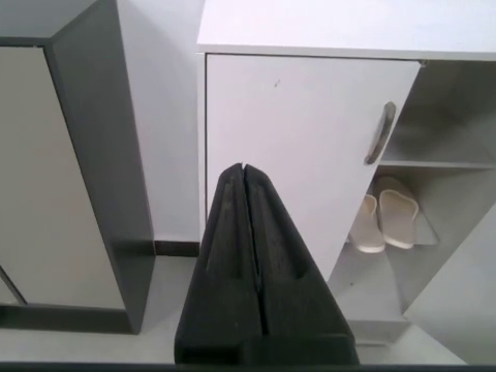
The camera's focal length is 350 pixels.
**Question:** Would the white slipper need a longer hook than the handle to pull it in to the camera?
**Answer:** yes

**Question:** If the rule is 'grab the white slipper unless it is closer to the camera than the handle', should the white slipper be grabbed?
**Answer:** yes

